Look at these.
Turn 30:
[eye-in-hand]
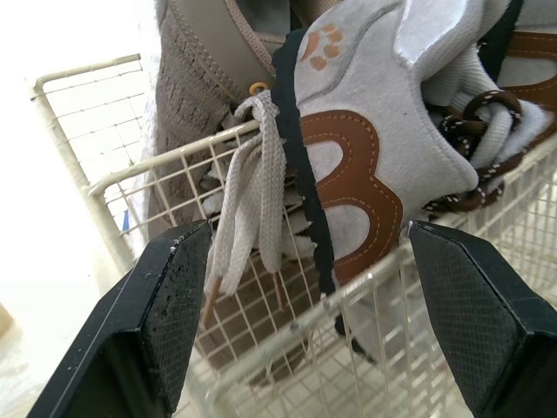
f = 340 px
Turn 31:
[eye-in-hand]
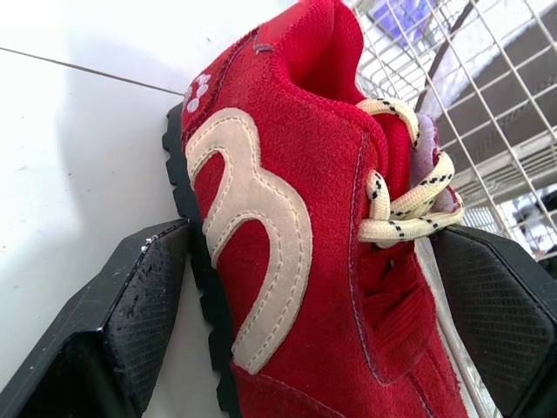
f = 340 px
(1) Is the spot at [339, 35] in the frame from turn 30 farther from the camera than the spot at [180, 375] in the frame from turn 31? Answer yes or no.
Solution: Yes
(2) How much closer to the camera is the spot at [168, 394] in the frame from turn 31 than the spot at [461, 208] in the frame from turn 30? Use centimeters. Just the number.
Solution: 2.6
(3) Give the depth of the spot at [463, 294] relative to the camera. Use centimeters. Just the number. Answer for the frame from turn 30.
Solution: 7.4
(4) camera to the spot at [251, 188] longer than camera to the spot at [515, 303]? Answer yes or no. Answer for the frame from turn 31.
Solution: Yes
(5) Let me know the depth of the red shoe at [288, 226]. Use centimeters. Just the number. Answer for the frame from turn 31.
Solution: 7.9
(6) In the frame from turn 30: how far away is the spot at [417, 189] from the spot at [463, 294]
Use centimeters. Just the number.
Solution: 4.0
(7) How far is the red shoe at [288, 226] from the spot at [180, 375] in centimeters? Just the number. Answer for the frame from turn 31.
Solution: 5.0
